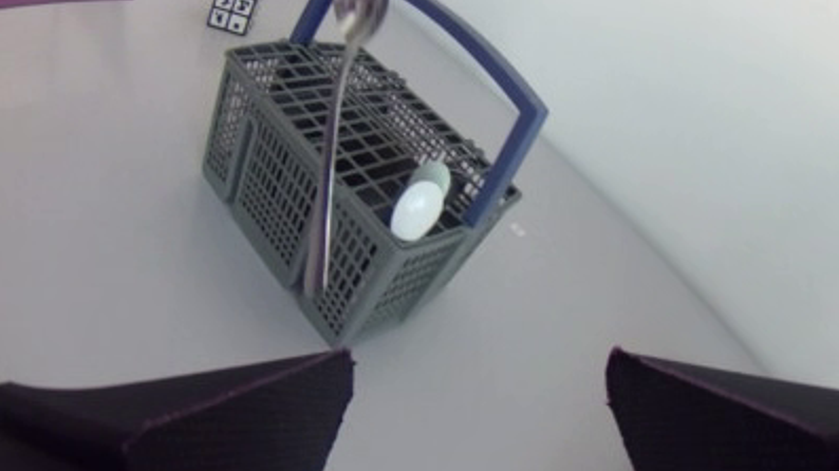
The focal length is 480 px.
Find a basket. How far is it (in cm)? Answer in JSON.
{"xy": [286, 148], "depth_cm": 28.9}
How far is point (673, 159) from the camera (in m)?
0.719
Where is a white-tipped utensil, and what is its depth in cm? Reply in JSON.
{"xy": [421, 205], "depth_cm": 25.9}
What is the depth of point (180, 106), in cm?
40.5
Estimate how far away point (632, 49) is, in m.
0.708
